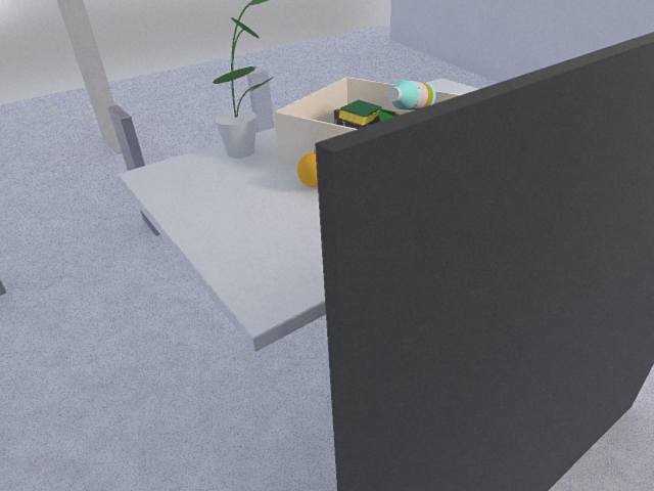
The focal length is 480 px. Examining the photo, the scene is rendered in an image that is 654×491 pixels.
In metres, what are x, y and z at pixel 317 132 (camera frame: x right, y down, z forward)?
(-0.021, -0.244, 1.029)

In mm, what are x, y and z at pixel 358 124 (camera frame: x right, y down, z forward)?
(75, -290, 1141)

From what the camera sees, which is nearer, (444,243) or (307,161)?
(444,243)

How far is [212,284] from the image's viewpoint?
77.1cm

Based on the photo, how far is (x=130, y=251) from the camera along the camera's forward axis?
91.75 inches

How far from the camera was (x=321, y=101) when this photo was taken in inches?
47.37

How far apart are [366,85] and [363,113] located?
18.8 centimetres

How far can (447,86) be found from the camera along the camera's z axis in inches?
60.85

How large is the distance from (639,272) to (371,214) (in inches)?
28.72

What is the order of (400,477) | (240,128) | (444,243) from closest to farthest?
(444,243) < (400,477) < (240,128)

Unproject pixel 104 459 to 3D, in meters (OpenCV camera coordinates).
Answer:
(-0.670, 0.645, 1.434)

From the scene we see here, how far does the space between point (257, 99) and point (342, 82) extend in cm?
117.4

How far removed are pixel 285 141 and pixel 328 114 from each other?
206mm

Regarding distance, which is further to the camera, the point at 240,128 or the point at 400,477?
the point at 240,128

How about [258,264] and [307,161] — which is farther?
[307,161]

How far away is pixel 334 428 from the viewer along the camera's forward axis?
19.53 inches

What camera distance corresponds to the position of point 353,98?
1.286 m

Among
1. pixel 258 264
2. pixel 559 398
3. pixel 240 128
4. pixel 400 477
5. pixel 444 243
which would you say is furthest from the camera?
pixel 240 128

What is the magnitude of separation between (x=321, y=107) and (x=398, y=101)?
245 mm

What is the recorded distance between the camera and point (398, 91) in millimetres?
1012

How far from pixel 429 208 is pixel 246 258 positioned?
492mm

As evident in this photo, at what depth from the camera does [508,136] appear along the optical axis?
412 mm

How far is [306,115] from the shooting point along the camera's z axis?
3.832 ft
